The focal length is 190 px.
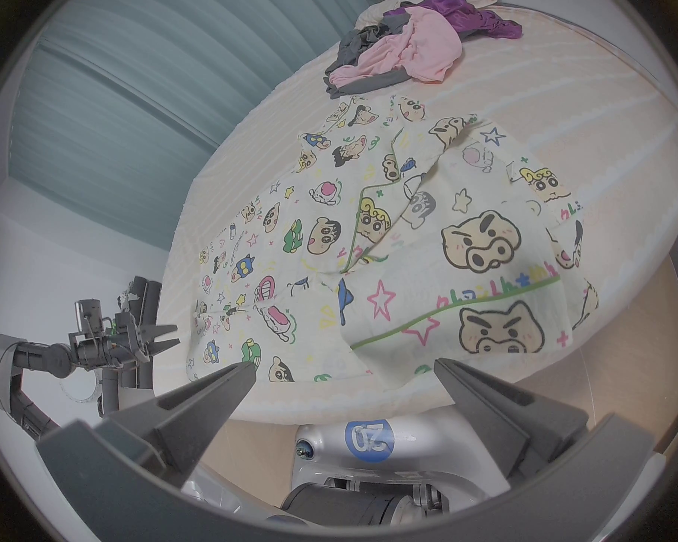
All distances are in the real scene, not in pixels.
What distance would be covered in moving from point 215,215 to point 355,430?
0.647 metres

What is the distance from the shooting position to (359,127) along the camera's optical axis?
0.809ft

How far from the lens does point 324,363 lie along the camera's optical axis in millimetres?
168

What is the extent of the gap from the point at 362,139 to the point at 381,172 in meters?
0.081

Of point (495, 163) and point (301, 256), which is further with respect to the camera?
point (301, 256)

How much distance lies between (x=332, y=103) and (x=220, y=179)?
53.2 cm

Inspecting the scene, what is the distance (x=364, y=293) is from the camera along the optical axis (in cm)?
14.2

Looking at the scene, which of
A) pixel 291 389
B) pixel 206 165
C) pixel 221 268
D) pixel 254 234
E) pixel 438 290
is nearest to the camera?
pixel 438 290

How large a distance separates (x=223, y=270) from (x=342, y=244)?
282mm

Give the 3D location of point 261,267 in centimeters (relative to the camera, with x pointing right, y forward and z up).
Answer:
(-11.9, 28.7, 0.5)

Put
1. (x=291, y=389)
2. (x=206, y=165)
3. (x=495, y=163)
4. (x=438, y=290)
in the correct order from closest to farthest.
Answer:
(x=438, y=290), (x=495, y=163), (x=291, y=389), (x=206, y=165)

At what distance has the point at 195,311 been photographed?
390 millimetres

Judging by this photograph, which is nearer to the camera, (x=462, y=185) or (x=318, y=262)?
(x=462, y=185)

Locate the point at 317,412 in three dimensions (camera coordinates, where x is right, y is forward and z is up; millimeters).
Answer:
(-23, 180, -153)

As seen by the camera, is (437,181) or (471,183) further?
(437,181)

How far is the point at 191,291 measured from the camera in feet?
1.463

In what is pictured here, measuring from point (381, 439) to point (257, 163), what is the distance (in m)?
0.666

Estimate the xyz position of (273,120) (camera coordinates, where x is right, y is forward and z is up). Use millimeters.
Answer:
(-224, 536, 514)

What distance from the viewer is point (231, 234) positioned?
382mm

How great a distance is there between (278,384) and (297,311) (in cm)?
9.4

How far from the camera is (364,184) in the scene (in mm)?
215

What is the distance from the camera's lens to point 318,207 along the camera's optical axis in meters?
0.250

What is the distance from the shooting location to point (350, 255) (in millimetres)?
185
